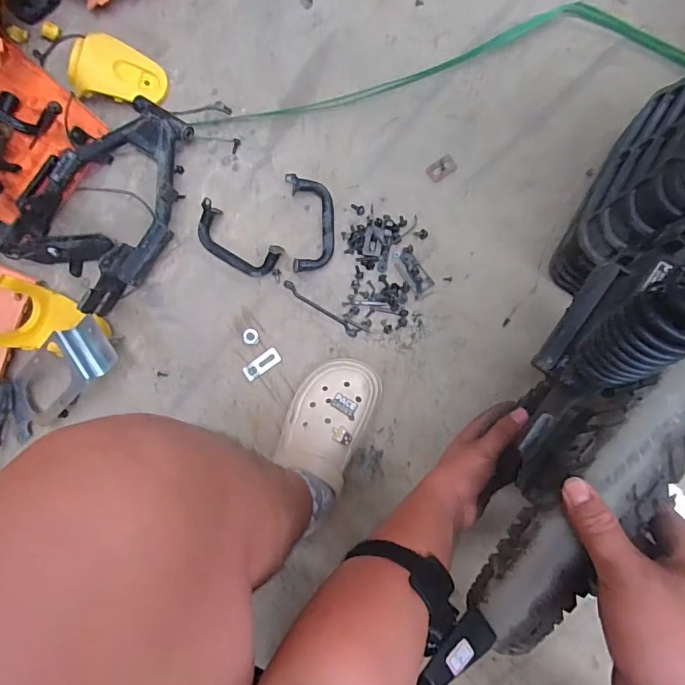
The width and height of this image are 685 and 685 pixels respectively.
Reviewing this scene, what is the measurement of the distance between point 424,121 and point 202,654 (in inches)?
28.66

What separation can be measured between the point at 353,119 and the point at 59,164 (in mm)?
493

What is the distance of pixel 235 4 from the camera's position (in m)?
0.783

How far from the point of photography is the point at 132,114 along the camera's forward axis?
778 millimetres

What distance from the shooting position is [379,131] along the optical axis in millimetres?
719

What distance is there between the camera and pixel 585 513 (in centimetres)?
29.2

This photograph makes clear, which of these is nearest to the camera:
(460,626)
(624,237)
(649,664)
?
(649,664)

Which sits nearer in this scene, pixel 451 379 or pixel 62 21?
pixel 451 379

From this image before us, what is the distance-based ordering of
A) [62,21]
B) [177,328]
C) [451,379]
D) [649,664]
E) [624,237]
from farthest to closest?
[62,21] → [177,328] → [451,379] → [624,237] → [649,664]

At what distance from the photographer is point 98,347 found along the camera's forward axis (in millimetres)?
702

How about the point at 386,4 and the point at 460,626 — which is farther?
the point at 386,4

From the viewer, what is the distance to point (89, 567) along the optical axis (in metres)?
0.186

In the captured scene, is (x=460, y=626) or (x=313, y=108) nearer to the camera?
(x=460, y=626)

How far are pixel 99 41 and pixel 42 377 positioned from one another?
56.3 cm

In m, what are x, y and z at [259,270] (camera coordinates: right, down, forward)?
(-0.132, -0.115, 0.715)

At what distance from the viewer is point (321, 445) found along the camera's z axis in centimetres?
60.9

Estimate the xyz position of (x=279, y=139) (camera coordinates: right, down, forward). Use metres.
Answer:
(-0.105, -0.337, 0.749)

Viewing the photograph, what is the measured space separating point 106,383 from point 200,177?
0.374 meters

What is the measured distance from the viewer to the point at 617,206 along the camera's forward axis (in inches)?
19.94

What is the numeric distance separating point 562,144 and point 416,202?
0.765ft

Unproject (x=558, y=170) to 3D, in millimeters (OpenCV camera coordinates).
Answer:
(325, -259, 679)

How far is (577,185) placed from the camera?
0.672 meters

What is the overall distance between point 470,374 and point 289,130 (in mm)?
493
